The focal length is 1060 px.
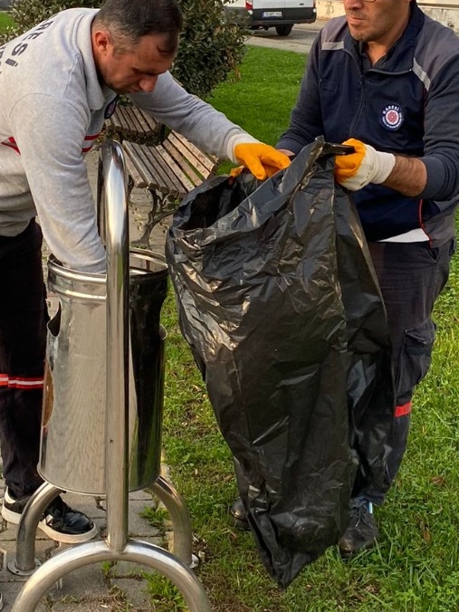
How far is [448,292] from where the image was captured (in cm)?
546

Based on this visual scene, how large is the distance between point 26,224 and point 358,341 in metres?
0.90

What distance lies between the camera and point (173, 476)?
3.58m

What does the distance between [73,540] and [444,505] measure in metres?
1.14

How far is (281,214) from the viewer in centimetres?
234

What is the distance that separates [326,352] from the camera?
7.79ft

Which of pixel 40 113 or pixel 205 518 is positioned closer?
pixel 40 113

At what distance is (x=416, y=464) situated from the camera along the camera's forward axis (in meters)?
3.65

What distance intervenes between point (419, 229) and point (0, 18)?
28.8 meters

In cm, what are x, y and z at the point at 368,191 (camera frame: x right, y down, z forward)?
(35, -29, 272)

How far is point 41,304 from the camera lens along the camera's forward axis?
3.00 metres

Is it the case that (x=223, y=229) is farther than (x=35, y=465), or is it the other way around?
(x=35, y=465)

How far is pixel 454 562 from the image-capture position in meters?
3.09

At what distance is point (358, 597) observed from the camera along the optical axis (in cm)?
293

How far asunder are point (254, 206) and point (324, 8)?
34.9 m

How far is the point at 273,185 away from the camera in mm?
2381

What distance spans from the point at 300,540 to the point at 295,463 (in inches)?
7.4

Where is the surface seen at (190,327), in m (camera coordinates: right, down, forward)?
(-0.09, 0.05, 2.43)

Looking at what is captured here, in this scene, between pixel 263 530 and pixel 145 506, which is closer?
pixel 263 530

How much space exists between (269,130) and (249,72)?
18.2ft

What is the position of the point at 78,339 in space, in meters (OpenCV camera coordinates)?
(-0.36, 0.08, 2.53)
